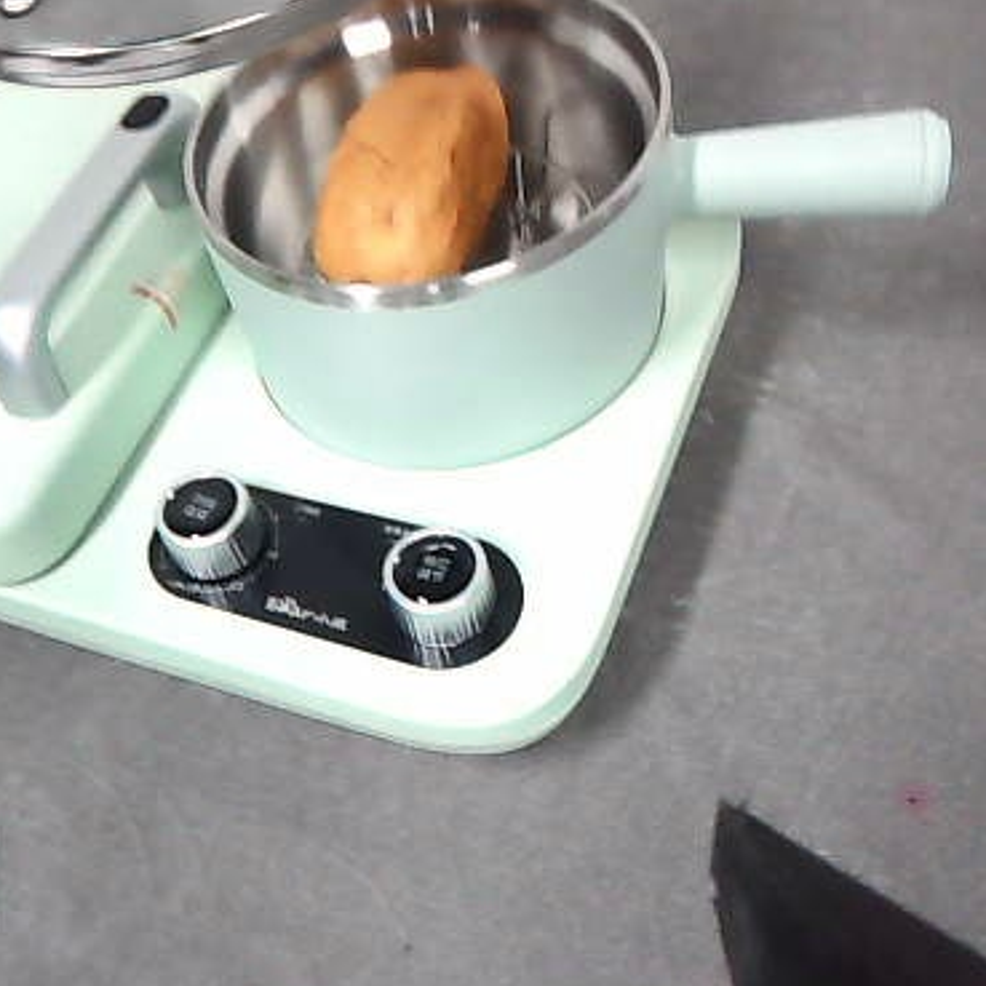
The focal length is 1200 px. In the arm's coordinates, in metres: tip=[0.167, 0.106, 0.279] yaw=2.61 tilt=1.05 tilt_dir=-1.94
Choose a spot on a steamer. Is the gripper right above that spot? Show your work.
Steamer: at (452, 332)
Spot straight below the gripper: below the image
Error right in the image: about -0.004 m
Error up in the image: about 0.224 m
Image right, in the arm's axes = (cos(yaw), sin(yaw)) = (cos(2.61), sin(2.61)) = (-0.862, 0.507)
Image up, in the arm's axes = (-sin(yaw), cos(yaw)) = (-0.507, -0.862)
Move = error right * image right + error up * image up = -0.004 * (-0.862, 0.507) + 0.224 * (-0.507, -0.862) = (-0.110, -0.195) m
New position = tip + move = (0.167, 0.106) + (-0.110, -0.195) = (0.057, -0.089) m
Length of the move = sqrt((-0.110)^2 + (-0.195)^2) = 0.224 m
Lined up (within 0.02 m)? 0.224 >= 0.02, so no
